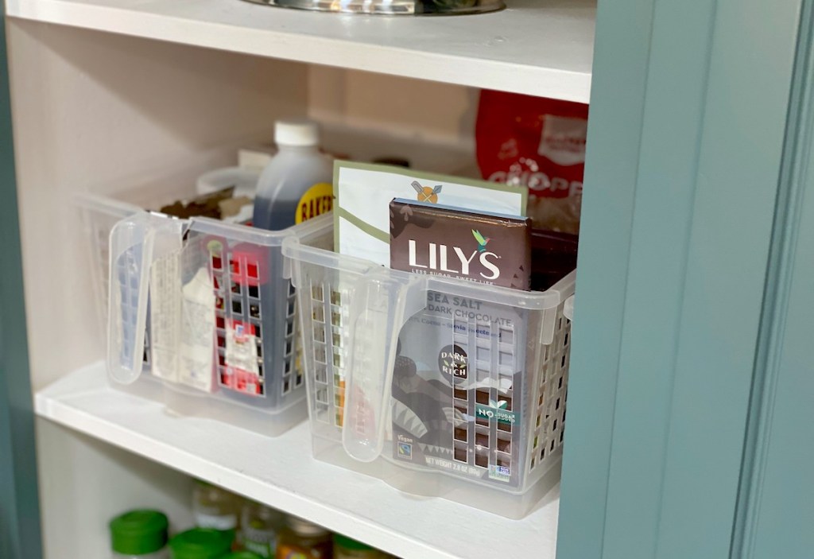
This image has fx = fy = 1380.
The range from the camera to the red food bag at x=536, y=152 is 97.9 centimeters.
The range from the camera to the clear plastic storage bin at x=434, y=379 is 77.9 centimeters.
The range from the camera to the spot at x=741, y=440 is 65.4 centimeters.
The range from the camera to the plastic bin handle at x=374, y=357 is 78.4 centimeters.
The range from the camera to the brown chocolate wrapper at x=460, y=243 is 75.3 centimeters.
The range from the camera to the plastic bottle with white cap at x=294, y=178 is 87.3 centimeters.
